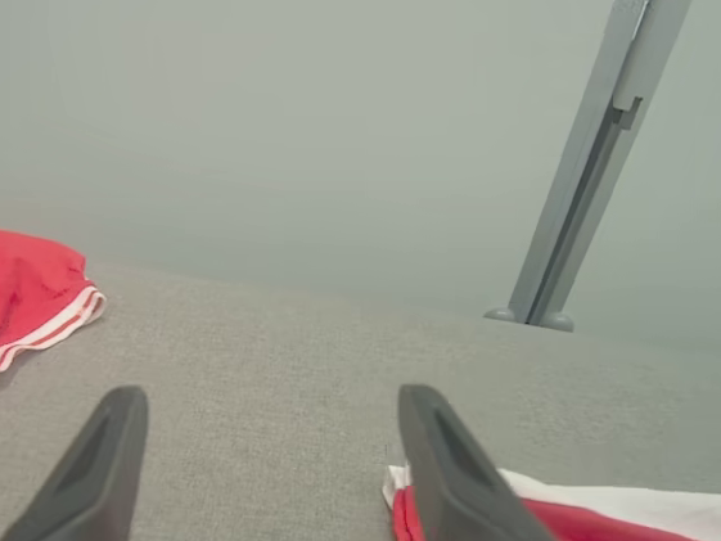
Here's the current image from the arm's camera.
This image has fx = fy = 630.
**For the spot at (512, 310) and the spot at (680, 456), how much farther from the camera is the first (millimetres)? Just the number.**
488

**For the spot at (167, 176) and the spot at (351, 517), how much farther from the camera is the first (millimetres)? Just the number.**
489

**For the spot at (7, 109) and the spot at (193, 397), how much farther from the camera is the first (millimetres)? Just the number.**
392

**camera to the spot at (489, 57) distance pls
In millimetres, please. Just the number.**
713

